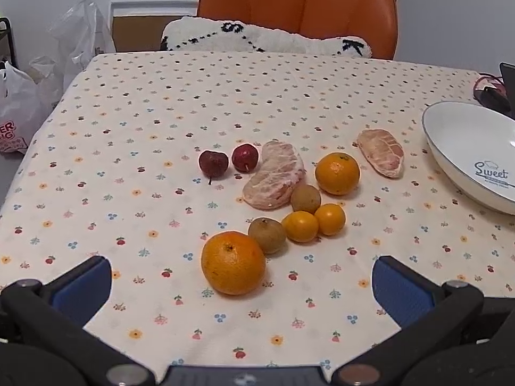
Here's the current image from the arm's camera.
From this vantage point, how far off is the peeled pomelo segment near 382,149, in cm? 38.7
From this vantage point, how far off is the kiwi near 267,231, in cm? 27.9
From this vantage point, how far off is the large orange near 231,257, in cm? 24.2
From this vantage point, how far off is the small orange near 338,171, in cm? 33.2
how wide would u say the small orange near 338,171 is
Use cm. 3.9
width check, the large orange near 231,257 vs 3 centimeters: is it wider Yes.
